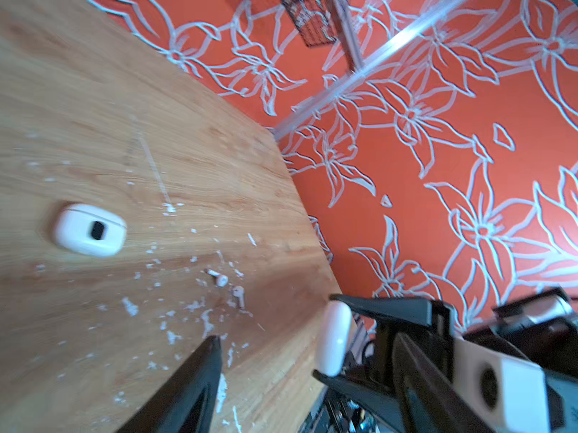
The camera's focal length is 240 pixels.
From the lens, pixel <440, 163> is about 73.8 centimetres away.
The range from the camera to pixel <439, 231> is 73.5 centimetres.
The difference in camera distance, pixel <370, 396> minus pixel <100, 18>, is -25.0 centimetres.
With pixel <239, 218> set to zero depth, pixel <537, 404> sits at -38.8 centimetres.
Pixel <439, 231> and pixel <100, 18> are 92.2 centimetres apart.
